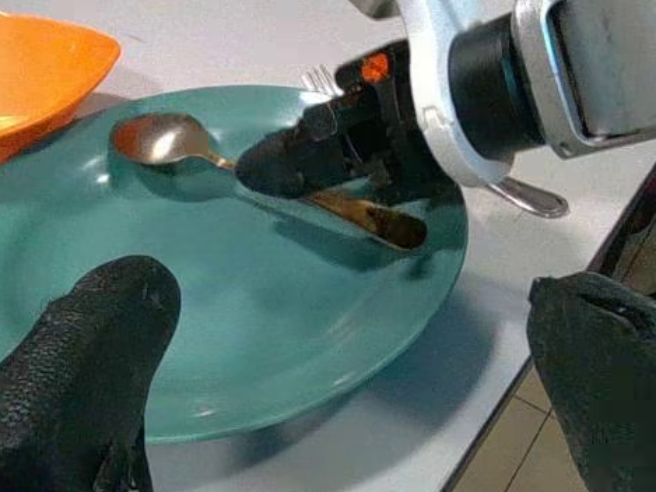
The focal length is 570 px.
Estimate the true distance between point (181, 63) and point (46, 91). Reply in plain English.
The segment joining point (181, 63) and point (46, 91) has a length of 10.9 cm.
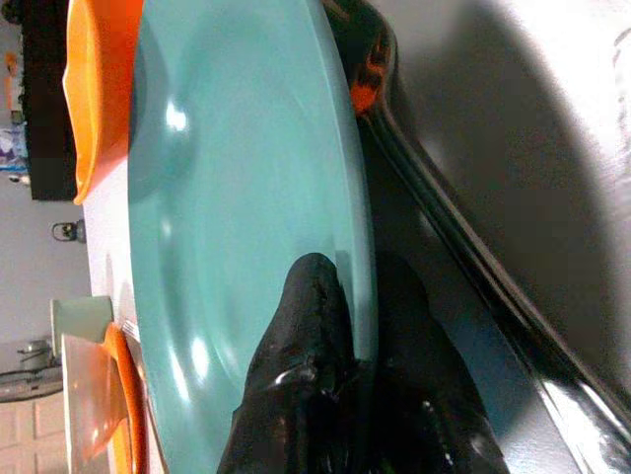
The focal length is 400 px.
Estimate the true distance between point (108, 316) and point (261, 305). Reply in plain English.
The segment joining point (108, 316) and point (261, 305) has a length of 52.4 cm.
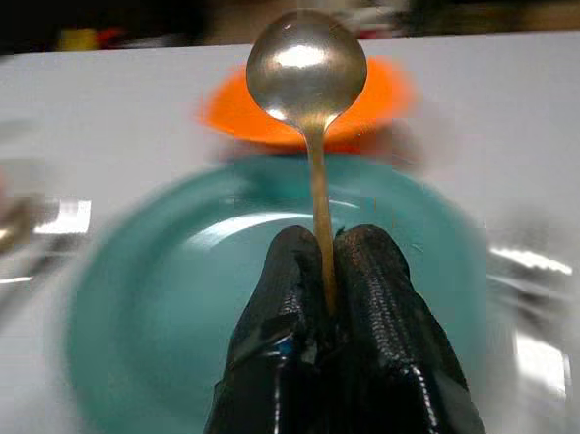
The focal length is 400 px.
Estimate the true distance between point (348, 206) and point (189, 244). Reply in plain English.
The segment joining point (348, 206) and point (189, 244) has a length of 11.6 cm.
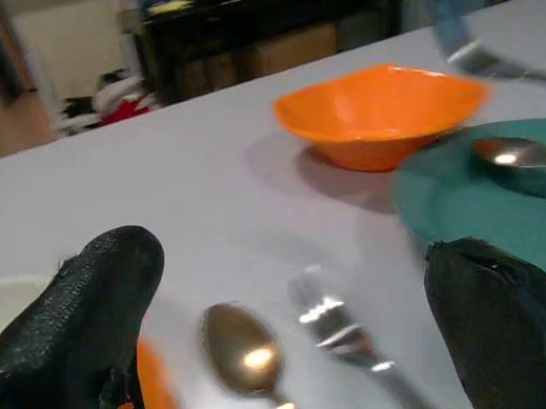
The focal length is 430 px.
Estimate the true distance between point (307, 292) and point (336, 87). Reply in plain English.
The segment joining point (307, 292) and point (336, 87) has a length of 27.9 cm.
